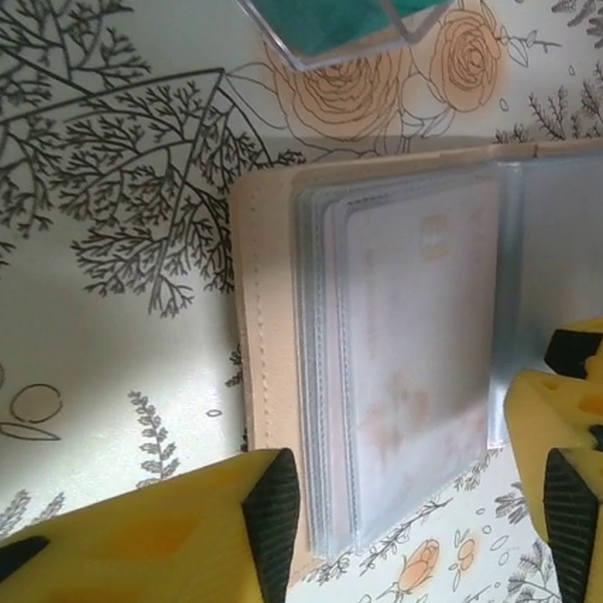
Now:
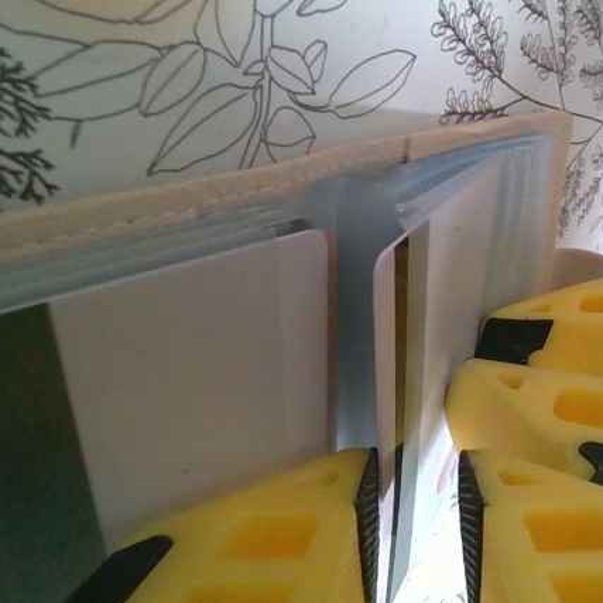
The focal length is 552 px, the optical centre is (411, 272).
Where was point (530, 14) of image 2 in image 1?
[553, 137]
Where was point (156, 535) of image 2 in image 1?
on the gripper
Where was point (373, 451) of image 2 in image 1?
on the gripper
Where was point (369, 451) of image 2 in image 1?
on the gripper
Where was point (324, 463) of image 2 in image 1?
on the gripper
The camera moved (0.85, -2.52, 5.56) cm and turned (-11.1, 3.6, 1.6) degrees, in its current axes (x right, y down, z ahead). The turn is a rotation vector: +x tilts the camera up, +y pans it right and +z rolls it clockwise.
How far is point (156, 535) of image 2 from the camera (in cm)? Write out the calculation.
Match in image 1: it moves with the camera, so can't triangulate
Estimated depth ≈ 6.4 cm
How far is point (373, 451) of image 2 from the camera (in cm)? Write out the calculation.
Match in image 1: it moves with the camera, so can't triangulate
Estimated depth ≈ 8.8 cm
